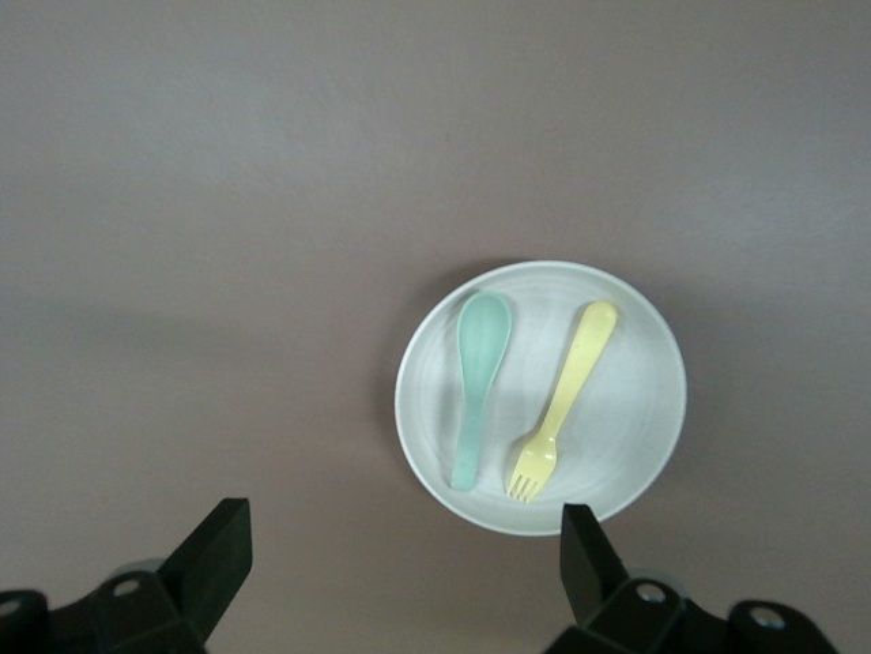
If this image were projected onto a see-through screen, is the plate at column 621, row 429 on the left or right for viewers on the projector's side? Answer: right
To reach the plate at column 621, row 429 from the image centre, should the gripper move away from or towards the image's left edge? Answer: away from
